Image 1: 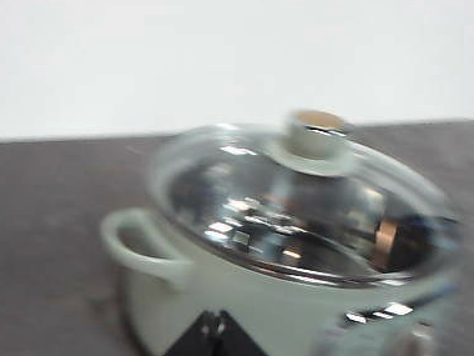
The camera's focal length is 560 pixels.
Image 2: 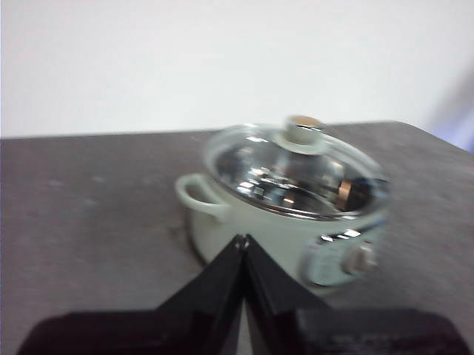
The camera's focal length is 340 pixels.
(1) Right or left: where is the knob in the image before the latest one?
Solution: right
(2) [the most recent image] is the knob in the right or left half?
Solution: right
